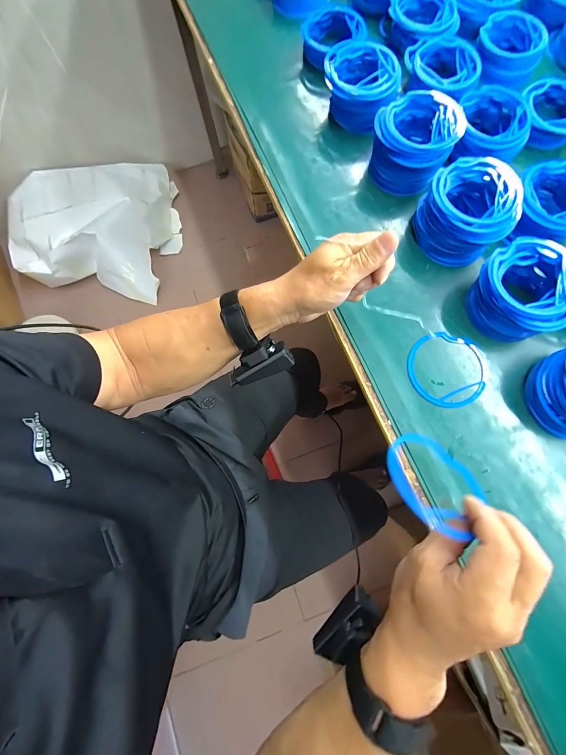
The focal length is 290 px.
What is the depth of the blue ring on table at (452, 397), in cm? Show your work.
Opposite edges: (406, 370), (484, 370)
Actual size ≈ 9.6 cm
Size in pixels = 484 - 406 = 78 px
Depth = focal length · actual size / size in pixels = 290 · 9.6 / 78 = 35.7 cm
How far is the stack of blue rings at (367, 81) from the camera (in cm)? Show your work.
Opposite edges: (362, 40), (362, 134)
Actual size ≈ 14.0 cm
Size in pixels = 134 - 40 = 94 px
Depth = focal length · actual size / size in pixels = 290 · 14.0 / 94 = 43.2 cm
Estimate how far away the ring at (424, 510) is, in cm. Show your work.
Opposite edges: (386, 452), (473, 539)
Actual size ≈ 11.0 cm
Size in pixels = √((473 - 386)² + (539 - 452)²) = 123 px
Depth = focal length · actual size / size in pixels = 290 · 11.0 / 123 = 25.9 cm
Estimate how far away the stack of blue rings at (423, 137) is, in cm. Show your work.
Opposite edges: (415, 91), (415, 194)
Actual size ≈ 14.2 cm
Size in pixels = 194 - 91 = 103 px
Depth = focal length · actual size / size in pixels = 290 · 14.2 / 103 = 40.0 cm
